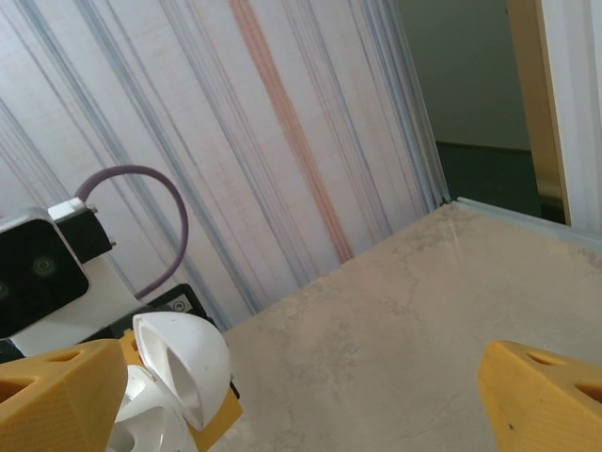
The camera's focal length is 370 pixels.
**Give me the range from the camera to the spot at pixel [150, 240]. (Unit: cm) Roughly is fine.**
Depth: 68 centimeters.

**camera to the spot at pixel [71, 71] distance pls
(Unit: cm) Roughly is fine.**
It's roughly 58 centimeters from the lens.

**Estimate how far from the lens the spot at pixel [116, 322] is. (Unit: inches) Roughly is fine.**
Somewhere near 7 inches.

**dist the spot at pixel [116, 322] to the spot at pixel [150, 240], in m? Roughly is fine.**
Around 0.55 meters, point to point.

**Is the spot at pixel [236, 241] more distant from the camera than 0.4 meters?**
yes

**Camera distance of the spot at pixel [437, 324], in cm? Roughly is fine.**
Its depth is about 51 centimeters.

